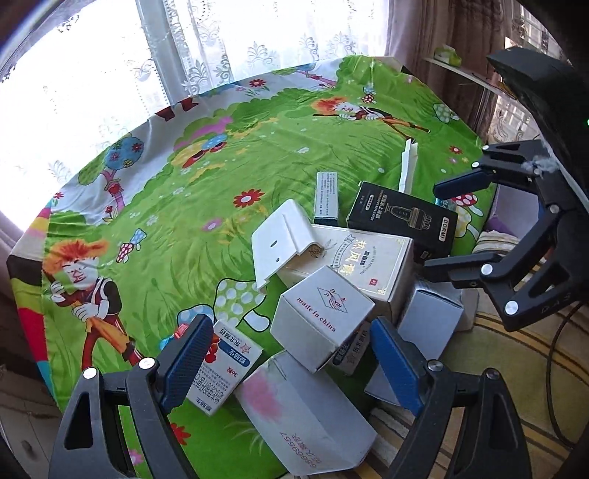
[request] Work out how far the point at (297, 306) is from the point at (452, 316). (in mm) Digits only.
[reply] 97
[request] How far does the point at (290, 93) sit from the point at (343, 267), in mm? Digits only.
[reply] 542
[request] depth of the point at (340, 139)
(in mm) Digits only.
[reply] 346
